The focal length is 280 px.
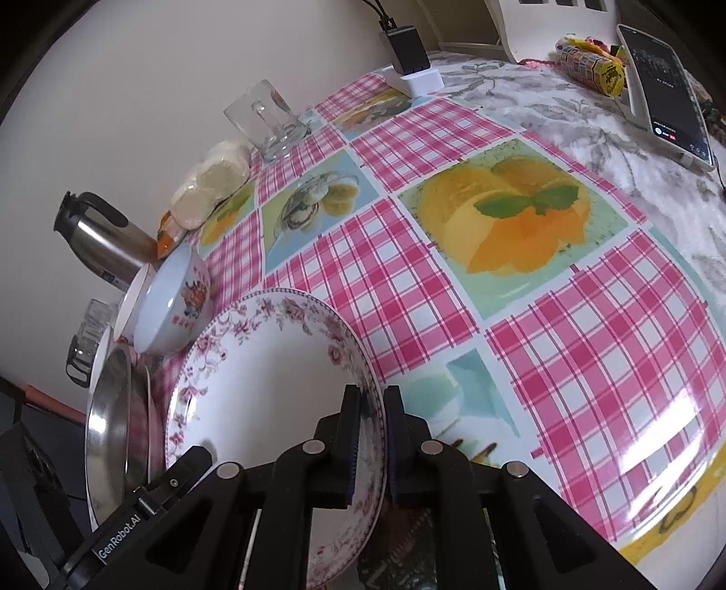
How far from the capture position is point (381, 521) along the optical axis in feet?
0.344

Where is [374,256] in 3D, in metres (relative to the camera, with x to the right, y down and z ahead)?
(0.004, -0.040, 0.173)

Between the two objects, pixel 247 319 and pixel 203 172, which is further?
pixel 203 172

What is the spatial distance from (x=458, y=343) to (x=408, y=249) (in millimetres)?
67

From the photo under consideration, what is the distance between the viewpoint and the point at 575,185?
0.125m

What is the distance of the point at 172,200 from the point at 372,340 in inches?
16.19

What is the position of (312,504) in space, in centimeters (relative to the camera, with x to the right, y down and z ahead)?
(-1.5, 5.1, 6.3)

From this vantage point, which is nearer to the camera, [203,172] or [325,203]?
[325,203]

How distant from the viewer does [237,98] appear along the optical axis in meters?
0.374

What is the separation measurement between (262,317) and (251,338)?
1.8cm

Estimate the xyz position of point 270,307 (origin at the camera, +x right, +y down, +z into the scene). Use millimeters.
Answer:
(-60, -8, 166)

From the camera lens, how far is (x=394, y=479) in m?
0.069

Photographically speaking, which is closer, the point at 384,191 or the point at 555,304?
the point at 555,304

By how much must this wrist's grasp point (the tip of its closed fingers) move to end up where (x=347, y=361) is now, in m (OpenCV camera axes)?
(-0.011, -0.016, 0.007)

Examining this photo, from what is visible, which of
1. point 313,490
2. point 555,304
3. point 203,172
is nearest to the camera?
point 313,490

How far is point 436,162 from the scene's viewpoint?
18.5cm

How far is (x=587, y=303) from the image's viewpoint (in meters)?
0.102

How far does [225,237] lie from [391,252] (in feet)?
0.778

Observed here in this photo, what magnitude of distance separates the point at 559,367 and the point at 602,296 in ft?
0.145

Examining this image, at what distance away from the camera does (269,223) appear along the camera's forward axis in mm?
257

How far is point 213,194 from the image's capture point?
349 mm

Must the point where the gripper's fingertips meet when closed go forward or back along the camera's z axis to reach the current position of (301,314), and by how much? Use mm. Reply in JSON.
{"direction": "forward", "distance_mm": 25}

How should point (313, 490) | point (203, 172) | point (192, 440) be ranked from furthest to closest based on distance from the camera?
point (203, 172) > point (192, 440) > point (313, 490)

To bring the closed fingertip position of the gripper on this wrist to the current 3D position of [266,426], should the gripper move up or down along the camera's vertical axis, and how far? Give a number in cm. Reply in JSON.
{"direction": "down", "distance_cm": 2.7}

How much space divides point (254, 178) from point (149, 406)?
12.98 inches

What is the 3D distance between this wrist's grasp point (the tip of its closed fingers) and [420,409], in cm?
2.5

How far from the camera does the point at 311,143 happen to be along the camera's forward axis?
30.6 centimetres
